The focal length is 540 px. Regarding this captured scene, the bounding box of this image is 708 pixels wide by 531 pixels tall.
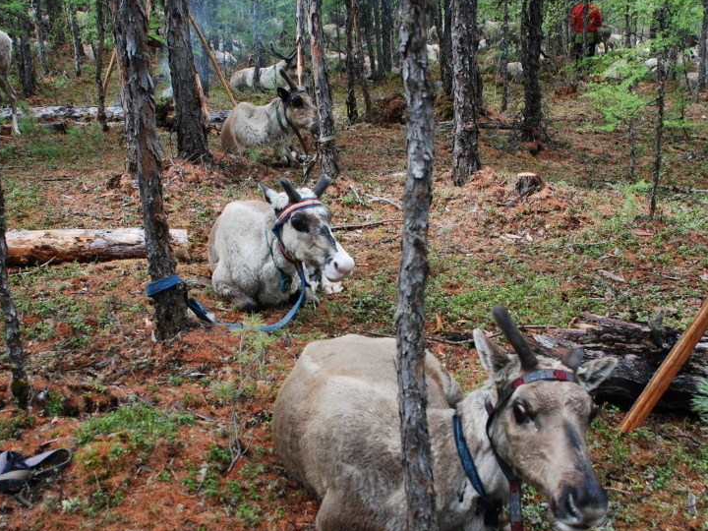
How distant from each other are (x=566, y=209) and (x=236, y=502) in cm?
907

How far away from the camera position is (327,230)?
6.66m

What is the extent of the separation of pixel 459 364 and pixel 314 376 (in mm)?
2408

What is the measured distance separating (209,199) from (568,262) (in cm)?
719

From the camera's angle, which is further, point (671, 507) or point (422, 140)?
point (671, 507)

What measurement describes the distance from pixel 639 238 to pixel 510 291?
3557 mm

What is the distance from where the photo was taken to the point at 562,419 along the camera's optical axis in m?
2.89

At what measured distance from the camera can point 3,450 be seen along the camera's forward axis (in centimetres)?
388

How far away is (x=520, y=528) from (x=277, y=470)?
204cm

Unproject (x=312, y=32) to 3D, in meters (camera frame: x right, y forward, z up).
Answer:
(-0.94, 12.25, 5.17)

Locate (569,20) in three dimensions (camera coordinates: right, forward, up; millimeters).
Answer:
(9365, 24038, 10633)

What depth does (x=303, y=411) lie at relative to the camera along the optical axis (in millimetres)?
4022

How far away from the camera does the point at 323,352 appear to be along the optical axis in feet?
15.4

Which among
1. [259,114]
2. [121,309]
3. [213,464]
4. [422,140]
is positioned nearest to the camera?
[422,140]

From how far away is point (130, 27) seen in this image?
17.3 ft

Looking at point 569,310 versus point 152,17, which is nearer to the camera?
point 569,310

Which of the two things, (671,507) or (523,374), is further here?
(671,507)

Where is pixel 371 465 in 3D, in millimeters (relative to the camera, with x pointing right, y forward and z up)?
(111, 3504, -1307)

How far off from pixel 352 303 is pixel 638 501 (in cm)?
421

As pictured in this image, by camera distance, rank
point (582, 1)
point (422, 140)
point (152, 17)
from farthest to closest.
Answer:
1. point (582, 1)
2. point (152, 17)
3. point (422, 140)

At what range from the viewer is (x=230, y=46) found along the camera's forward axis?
133ft

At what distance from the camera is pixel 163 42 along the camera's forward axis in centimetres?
1217

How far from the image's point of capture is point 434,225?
426 inches
